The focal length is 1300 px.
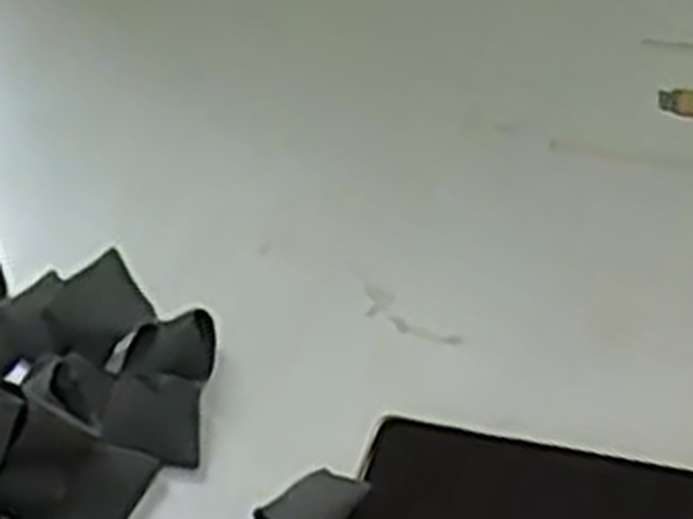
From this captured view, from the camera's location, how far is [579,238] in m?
0.648

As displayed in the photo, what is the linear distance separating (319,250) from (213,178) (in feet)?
0.361

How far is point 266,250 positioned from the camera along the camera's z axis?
0.665 metres

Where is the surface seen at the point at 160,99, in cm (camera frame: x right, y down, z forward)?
(-10.6, -9.4, 79.6)

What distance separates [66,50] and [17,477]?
0.378m

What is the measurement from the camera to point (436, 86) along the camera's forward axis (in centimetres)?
74.6

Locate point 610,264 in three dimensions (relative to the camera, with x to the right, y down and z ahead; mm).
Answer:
(128, 2, 625)

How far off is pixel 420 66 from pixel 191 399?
11.78 inches

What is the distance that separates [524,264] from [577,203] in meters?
0.061

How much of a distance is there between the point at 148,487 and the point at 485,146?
0.876 ft

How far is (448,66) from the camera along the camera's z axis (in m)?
0.761

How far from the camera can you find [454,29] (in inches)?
31.47

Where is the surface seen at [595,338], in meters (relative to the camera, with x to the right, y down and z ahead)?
(0.112, 0.035, 0.579)

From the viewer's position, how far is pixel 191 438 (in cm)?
54.7

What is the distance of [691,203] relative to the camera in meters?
0.658

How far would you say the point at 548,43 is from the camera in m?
0.773

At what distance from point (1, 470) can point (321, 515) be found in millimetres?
113

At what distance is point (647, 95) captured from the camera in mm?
736
